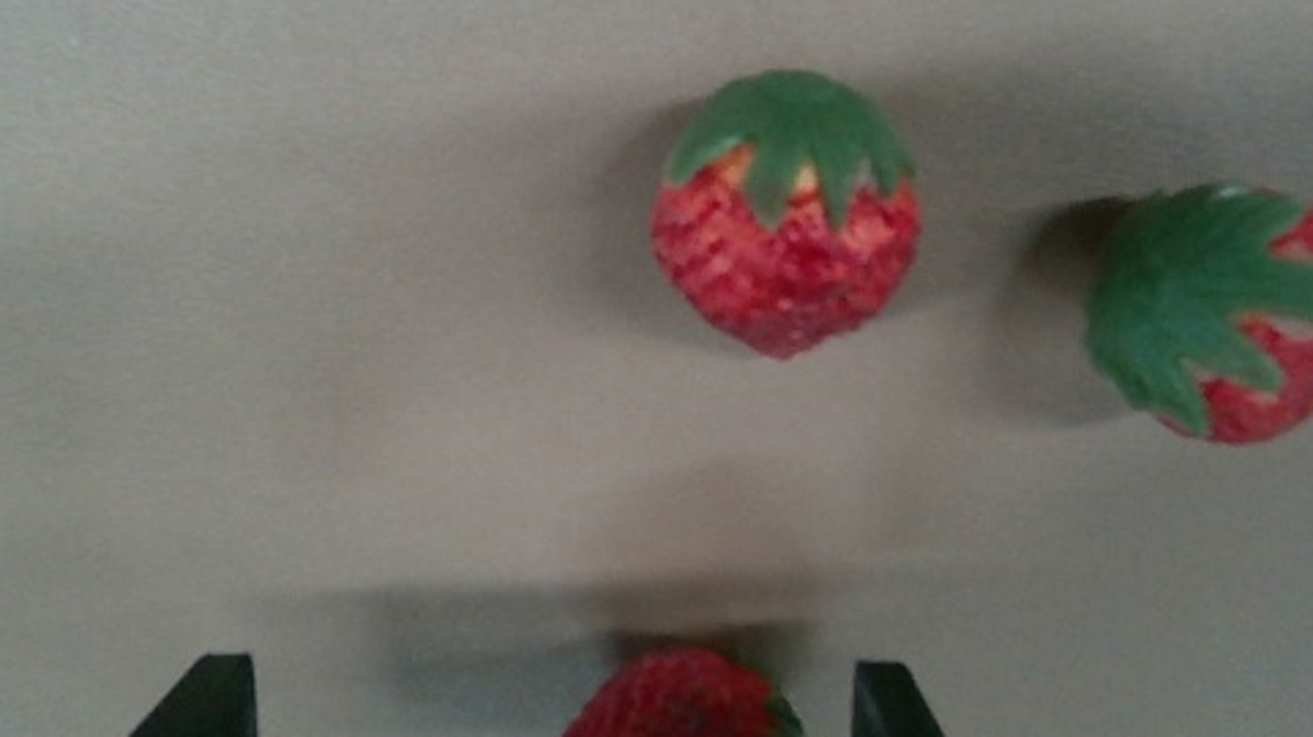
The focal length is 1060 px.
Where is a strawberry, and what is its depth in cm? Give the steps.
Position in the image: (787, 208)
Edges: (715, 322), (863, 100)
Apparent span = sqrt((863 - 715)**2 + (322 - 100)**2) = 267 px
Actual span ~ 3.1 cm
Distance = focal length * actual span / apparent span = 1060 * 3.1 / 267 = 12.3 cm
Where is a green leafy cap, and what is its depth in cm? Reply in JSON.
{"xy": [801, 118], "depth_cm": 11.8}
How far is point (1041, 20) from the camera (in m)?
0.133
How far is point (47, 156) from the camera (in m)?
0.146
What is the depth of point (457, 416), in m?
0.154
